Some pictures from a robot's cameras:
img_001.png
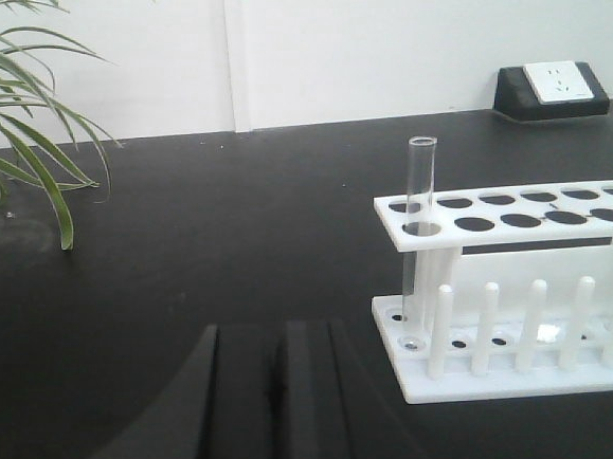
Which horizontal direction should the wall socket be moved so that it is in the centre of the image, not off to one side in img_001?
Left.
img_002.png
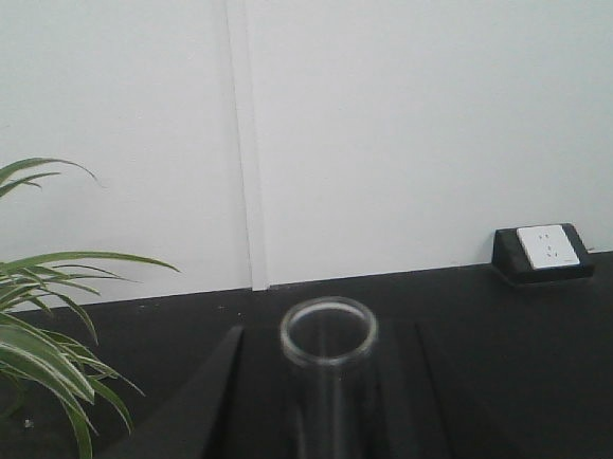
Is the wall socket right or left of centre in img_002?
Right.
